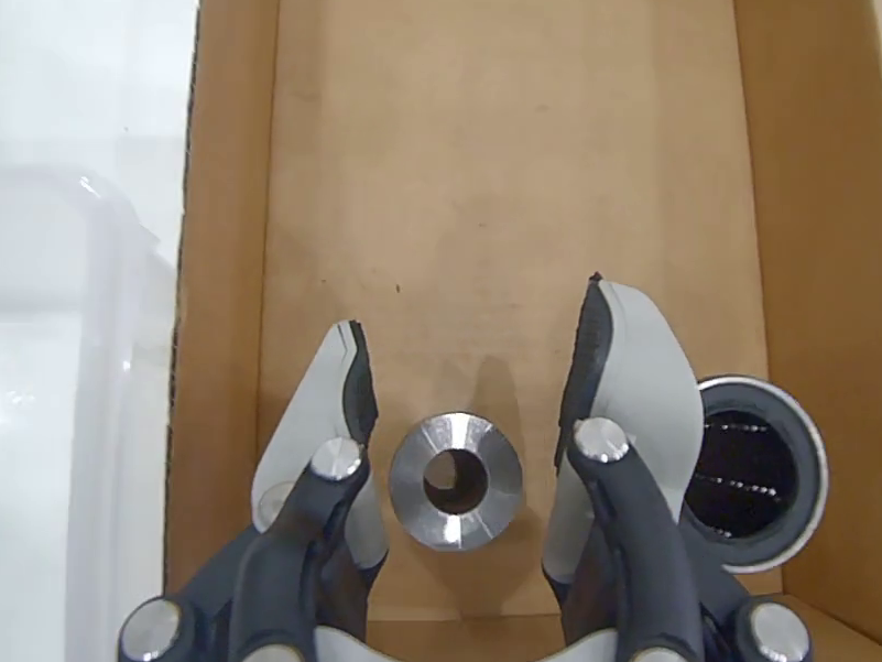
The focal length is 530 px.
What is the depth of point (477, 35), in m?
0.220
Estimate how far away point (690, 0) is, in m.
0.233
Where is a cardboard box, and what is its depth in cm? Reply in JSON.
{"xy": [682, 32], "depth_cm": 23.1}
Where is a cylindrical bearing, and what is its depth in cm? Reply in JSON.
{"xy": [457, 477], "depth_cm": 16.1}
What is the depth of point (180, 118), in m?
0.205
